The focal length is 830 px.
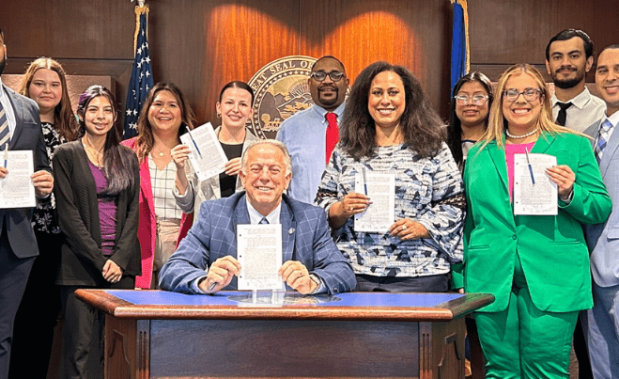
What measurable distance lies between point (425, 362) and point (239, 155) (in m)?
2.15

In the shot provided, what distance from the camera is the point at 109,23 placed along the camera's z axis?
19.1 ft

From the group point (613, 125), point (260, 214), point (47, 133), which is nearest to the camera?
point (260, 214)

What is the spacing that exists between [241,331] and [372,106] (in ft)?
4.58

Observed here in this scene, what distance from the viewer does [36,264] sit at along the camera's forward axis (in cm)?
465

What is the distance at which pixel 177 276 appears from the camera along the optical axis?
3.13m

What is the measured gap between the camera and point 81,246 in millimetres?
4302

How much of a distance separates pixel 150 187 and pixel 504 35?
283 cm

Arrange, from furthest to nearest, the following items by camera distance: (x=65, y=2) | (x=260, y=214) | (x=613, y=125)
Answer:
1. (x=65, y=2)
2. (x=613, y=125)
3. (x=260, y=214)

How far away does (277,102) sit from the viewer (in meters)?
5.91

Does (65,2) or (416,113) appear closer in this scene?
(416,113)

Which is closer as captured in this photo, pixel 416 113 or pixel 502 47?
pixel 416 113

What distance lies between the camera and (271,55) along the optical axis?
5916 mm

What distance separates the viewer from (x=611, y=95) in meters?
3.94

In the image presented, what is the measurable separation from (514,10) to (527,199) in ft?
9.19

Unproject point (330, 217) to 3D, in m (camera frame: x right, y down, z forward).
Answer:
(0.09, 0.12, 3.68)

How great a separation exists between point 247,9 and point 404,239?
2836mm

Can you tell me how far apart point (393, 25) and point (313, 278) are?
324 cm

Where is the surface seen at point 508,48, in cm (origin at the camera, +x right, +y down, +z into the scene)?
(141, -99, 593)

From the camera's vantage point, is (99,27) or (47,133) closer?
(47,133)

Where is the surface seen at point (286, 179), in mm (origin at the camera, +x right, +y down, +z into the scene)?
(-90, -41, 3324)

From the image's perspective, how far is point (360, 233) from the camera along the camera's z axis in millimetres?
3694

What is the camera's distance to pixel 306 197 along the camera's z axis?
452 cm
